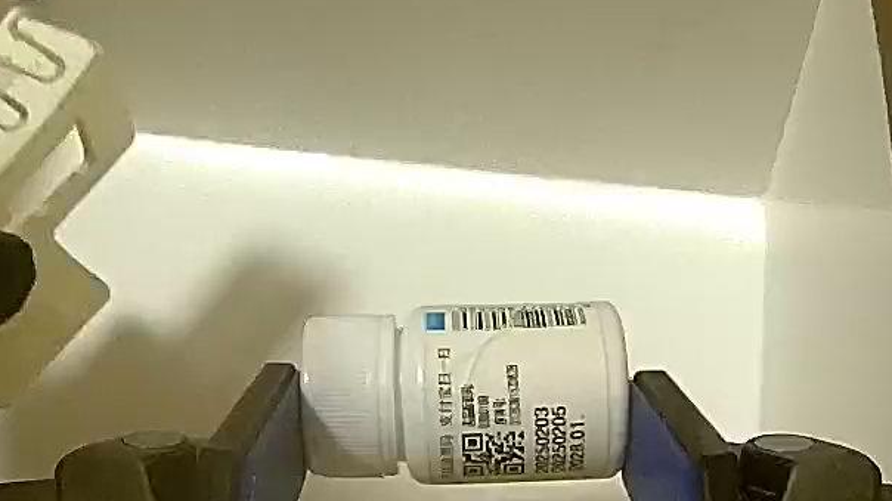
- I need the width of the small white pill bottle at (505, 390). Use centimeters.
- Probably around 2.2 cm.
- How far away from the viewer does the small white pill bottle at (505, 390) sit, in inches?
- Depth: 5.0 in.
